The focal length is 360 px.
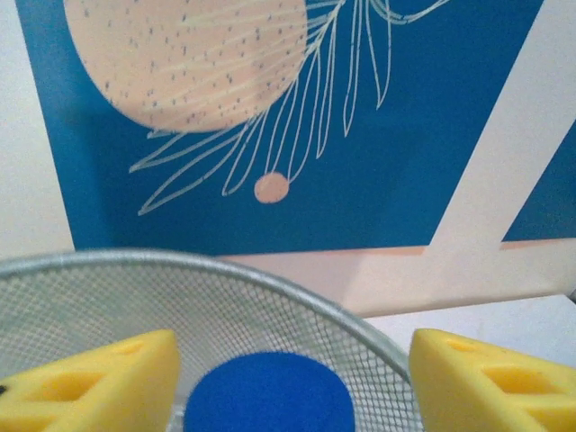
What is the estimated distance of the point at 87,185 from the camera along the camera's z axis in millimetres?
309

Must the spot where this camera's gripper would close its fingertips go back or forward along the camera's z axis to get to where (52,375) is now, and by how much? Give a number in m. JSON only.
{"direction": "back", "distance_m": 0.025}

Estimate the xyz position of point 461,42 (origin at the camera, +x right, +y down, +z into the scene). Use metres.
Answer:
(0.157, -0.157, 0.319)

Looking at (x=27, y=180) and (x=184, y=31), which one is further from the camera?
(x=27, y=180)

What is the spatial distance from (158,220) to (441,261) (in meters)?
0.380

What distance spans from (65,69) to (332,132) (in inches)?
8.79

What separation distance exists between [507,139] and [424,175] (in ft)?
0.341

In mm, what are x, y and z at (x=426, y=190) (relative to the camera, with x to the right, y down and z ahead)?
(161, -29, 413)

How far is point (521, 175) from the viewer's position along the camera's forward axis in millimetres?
438

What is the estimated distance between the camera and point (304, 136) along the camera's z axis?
335 millimetres

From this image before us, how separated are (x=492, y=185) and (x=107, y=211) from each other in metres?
0.437

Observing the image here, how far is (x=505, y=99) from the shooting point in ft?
1.204

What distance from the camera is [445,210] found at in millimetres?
440

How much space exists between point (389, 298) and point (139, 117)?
1.332ft

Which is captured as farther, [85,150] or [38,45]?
[85,150]

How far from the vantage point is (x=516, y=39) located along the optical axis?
1.084 feet

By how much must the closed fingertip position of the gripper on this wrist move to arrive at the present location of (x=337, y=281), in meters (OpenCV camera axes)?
(0.064, 0.052, 0.374)

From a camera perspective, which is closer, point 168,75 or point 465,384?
point 465,384

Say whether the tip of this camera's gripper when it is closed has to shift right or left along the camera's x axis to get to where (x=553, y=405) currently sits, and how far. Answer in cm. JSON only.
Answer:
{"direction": "right", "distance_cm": 4.1}

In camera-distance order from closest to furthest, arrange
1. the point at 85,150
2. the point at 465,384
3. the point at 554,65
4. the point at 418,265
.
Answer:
the point at 465,384
the point at 85,150
the point at 554,65
the point at 418,265

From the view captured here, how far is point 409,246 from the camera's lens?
46.2 centimetres

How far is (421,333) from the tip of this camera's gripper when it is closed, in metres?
0.032

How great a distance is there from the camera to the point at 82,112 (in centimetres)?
27.4

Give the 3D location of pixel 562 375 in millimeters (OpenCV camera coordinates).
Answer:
(51, 30, 65)

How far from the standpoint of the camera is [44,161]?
288 millimetres

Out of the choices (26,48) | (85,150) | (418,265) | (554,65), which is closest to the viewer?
(26,48)

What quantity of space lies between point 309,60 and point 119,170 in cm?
18.9
